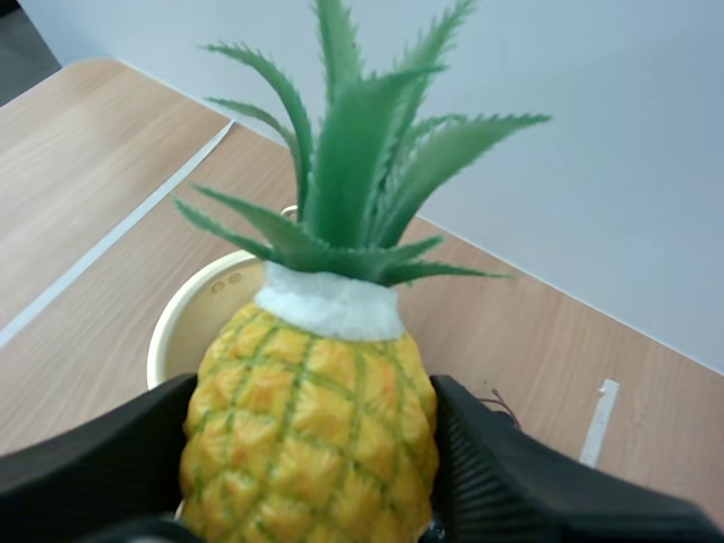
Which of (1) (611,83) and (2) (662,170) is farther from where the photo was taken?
(2) (662,170)

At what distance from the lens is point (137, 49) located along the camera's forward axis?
478mm

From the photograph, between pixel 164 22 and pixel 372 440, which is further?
pixel 164 22

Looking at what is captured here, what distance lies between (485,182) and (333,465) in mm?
315

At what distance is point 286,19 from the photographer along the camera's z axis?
33.8 cm

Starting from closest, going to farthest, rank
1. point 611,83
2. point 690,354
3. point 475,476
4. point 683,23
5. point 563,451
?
point 475,476
point 683,23
point 611,83
point 563,451
point 690,354

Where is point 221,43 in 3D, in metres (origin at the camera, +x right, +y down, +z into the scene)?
(-0.132, -0.214, 0.399)

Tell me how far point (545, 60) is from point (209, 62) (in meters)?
0.32

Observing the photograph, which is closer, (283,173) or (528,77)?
(528,77)

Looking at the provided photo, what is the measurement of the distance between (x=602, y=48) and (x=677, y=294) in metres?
0.21

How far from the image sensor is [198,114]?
1.593 feet

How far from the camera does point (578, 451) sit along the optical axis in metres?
0.34

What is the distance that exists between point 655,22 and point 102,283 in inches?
17.00

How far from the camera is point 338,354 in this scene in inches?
3.60

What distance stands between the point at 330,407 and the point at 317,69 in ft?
1.12

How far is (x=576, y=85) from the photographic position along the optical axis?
0.26m

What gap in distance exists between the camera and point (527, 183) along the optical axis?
0.34 metres

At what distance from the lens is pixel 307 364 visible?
89 millimetres

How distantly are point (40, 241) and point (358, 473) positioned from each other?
0.44 m

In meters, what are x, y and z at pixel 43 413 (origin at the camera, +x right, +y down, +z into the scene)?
(-0.243, 0.104, 0.328)

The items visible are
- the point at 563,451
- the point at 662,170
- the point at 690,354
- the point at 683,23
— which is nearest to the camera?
the point at 683,23

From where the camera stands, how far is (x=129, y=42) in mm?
478

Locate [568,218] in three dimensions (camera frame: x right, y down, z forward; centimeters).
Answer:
(15.9, -4.4, 34.0)
